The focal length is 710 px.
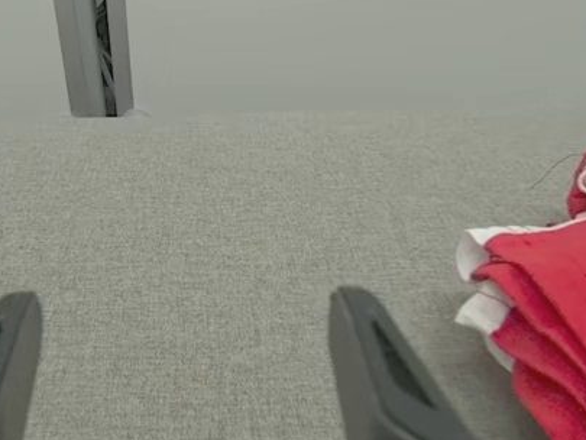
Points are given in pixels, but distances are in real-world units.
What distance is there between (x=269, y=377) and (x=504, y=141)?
23.4 cm

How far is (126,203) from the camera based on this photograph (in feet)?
1.05

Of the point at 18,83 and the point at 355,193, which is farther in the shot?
the point at 18,83

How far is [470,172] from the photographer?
0.37 meters

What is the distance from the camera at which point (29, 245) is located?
28.7 centimetres

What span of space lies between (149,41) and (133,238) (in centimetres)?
45.3

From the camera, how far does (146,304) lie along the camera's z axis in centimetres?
25.9

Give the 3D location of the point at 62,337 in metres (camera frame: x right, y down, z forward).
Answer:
(-0.081, 0.041, 0.240)

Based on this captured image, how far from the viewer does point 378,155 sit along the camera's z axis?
38.7 cm

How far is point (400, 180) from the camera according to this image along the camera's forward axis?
360 mm

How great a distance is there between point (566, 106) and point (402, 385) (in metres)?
0.75

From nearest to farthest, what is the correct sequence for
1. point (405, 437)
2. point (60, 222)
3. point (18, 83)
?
point (405, 437)
point (60, 222)
point (18, 83)

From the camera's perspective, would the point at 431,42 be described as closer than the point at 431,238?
No

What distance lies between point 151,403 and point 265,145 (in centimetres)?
20.1

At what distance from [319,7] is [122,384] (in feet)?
1.80

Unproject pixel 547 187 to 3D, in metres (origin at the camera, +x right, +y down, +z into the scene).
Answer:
(0.118, -0.015, 0.362)

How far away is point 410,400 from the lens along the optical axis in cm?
8.8

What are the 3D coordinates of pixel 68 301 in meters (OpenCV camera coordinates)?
(-0.084, 0.030, 0.257)

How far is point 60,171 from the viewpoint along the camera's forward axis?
1.150ft

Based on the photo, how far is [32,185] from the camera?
333mm

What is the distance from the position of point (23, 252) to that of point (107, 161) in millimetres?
94

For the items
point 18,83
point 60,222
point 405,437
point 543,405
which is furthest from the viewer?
point 18,83
